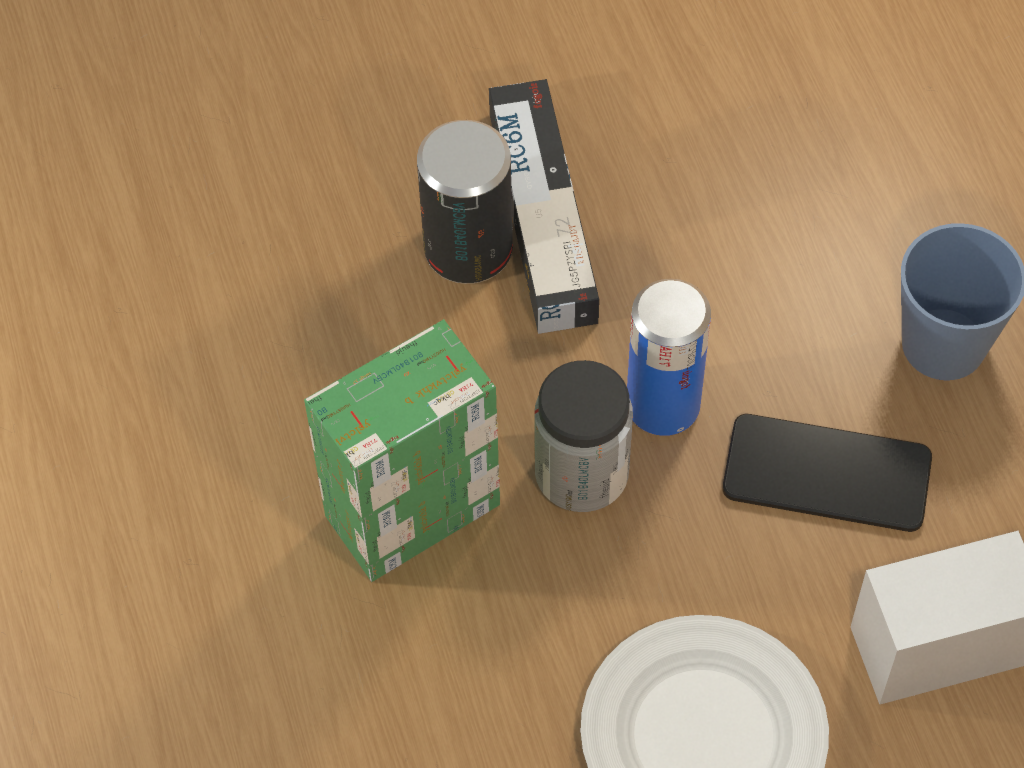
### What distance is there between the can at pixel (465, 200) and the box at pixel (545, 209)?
0.3 ft.

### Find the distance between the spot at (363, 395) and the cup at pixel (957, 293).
1.5 ft.

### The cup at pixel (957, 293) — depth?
5.6 ft.

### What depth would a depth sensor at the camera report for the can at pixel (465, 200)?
5.4 ft.

